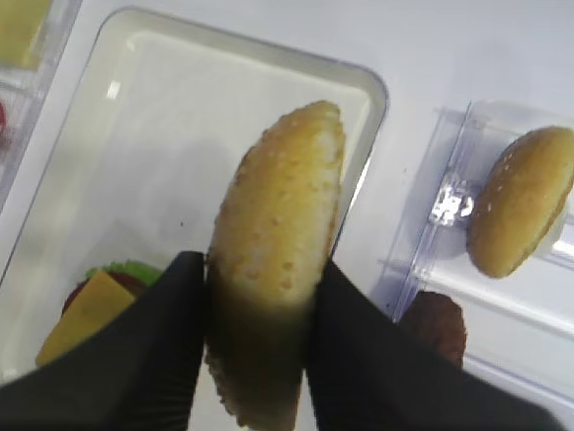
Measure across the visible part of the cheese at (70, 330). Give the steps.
Physical size ≈ 8.7 cm
Edge pixels: (37, 364), (117, 284)
Apparent size = √((117 − 37)² + (364 − 284)²) = 113 px
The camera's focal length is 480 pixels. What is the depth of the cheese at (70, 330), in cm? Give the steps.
Depth = focal length × physical size / apparent size = 480 × 8.7 / 113 = 37.0 cm
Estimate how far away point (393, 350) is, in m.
0.075
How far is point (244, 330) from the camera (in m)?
0.108
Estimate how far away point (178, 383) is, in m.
0.087
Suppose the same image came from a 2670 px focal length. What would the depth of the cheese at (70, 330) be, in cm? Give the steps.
Depth = focal length × physical size / apparent size = 2670 × 8.7 / 113 = 205.6 cm
